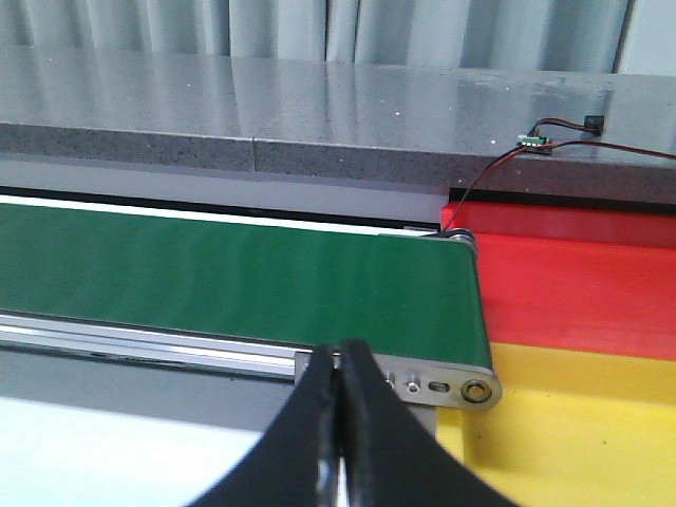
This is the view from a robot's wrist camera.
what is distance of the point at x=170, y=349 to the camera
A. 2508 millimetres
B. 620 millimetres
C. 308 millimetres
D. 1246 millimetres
C. 308 millimetres
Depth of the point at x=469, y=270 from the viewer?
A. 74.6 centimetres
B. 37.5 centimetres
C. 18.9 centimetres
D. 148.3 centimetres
B. 37.5 centimetres
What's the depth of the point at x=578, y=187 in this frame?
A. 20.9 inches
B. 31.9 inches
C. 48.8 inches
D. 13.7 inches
A. 20.9 inches
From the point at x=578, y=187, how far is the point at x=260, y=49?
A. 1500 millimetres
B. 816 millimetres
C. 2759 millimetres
B. 816 millimetres
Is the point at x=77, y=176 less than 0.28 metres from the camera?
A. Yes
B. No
B. No
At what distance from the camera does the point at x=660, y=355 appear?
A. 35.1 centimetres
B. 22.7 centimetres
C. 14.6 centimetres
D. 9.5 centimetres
A. 35.1 centimetres
